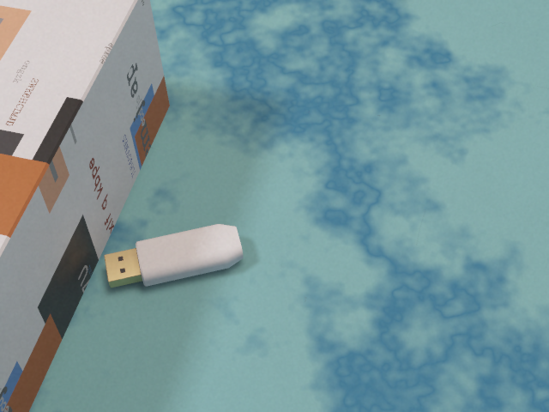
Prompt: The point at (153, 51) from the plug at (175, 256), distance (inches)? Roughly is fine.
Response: 3 in

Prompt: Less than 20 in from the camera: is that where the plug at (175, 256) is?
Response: yes

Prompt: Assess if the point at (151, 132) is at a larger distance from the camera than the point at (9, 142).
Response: yes

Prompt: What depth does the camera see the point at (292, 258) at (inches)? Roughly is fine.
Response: 13 in

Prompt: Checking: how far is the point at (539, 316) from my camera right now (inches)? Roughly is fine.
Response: 13 in

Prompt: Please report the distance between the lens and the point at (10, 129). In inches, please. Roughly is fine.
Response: 12 in

